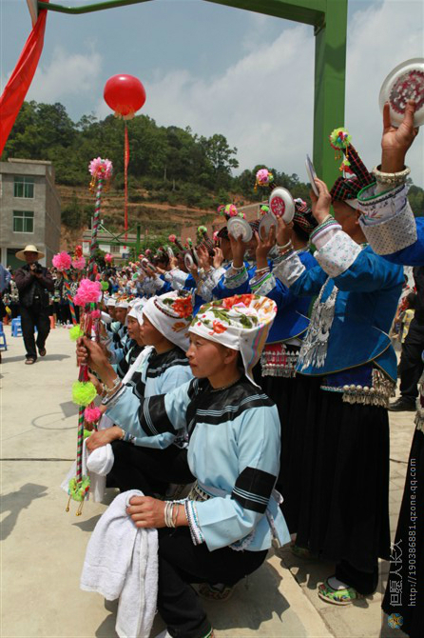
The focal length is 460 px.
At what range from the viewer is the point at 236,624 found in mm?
2098

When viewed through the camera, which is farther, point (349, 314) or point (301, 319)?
point (301, 319)

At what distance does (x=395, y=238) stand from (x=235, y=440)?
96 centimetres

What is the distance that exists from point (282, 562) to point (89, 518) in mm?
1294

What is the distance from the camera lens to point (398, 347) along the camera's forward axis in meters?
10.4

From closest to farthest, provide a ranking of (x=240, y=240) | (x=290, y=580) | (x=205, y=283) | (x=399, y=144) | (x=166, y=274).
(x=399, y=144), (x=290, y=580), (x=240, y=240), (x=205, y=283), (x=166, y=274)

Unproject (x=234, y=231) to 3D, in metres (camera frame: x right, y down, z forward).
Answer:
(0.14, -0.54, 2.90)

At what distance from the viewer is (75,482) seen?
259 cm

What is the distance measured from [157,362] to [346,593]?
1.57m

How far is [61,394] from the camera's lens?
627 cm

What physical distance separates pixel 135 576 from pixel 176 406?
74 cm

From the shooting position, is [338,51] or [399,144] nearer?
[399,144]

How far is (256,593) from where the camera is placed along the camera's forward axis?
232 centimetres

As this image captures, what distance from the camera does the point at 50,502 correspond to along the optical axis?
10.7ft

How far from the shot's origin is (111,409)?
2279 mm

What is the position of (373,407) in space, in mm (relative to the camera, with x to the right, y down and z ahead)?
(770, 420, 2221)

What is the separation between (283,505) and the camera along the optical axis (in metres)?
2.62

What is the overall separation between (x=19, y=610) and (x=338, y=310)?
6.80 ft

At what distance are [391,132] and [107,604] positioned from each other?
2.34m

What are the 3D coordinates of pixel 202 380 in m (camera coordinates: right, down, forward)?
(-0.04, 0.29, 2.20)

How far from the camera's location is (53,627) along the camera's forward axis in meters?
2.08

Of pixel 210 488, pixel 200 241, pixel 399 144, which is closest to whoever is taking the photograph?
pixel 399 144

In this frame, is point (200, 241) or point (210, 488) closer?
point (210, 488)
